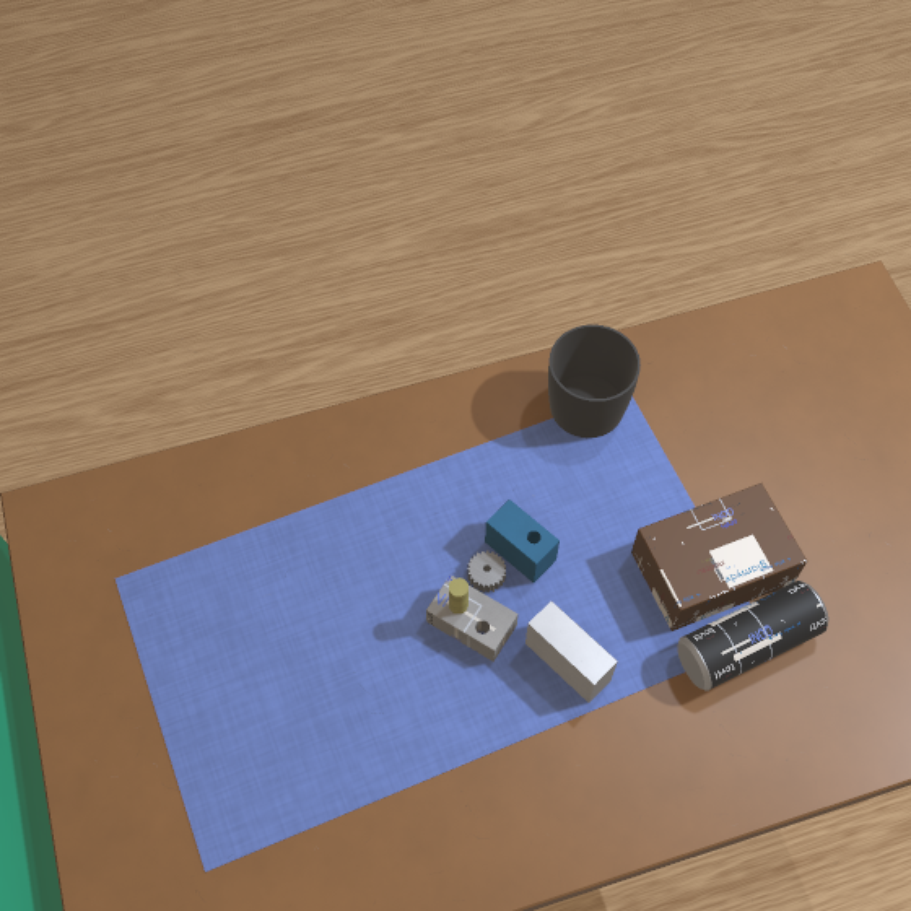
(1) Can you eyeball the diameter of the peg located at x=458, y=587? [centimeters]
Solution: 2
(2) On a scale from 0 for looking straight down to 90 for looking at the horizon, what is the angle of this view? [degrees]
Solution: 29
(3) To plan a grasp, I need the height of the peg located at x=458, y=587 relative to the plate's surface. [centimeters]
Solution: 4
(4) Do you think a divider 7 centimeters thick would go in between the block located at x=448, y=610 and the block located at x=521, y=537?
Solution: nope
